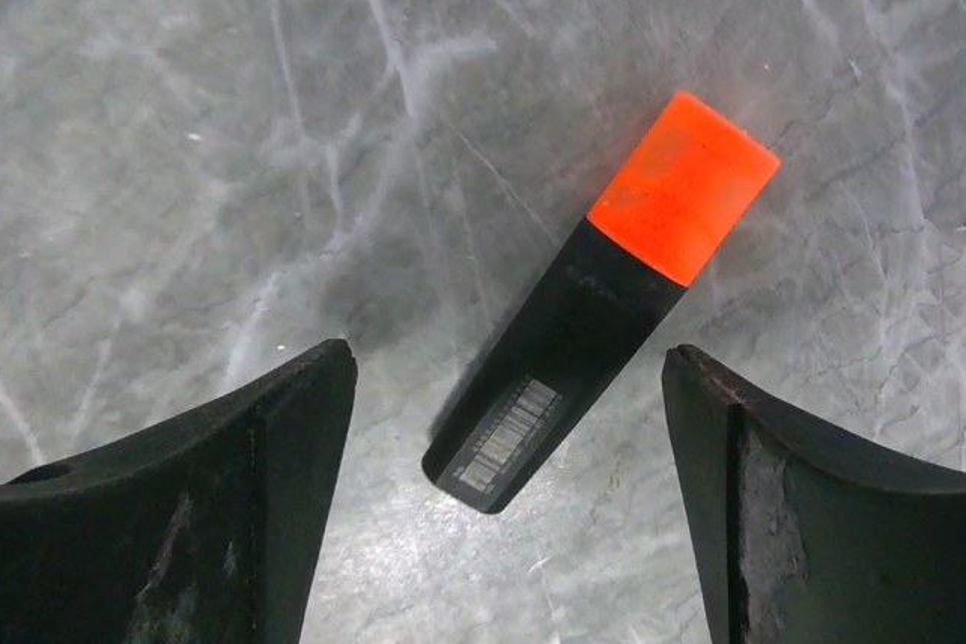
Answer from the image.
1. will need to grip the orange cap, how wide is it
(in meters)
0.025 m
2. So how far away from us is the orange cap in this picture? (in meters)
0.130 m
